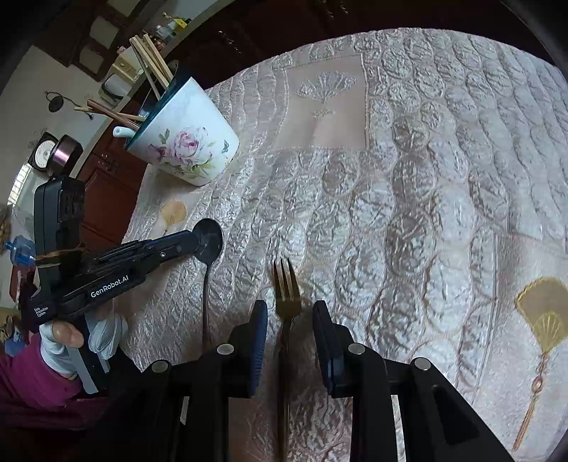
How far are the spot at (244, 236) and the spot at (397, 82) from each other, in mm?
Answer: 208
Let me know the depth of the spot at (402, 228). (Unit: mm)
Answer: 118
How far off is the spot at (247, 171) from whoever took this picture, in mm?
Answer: 213
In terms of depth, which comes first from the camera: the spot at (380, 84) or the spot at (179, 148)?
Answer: spot at (380, 84)
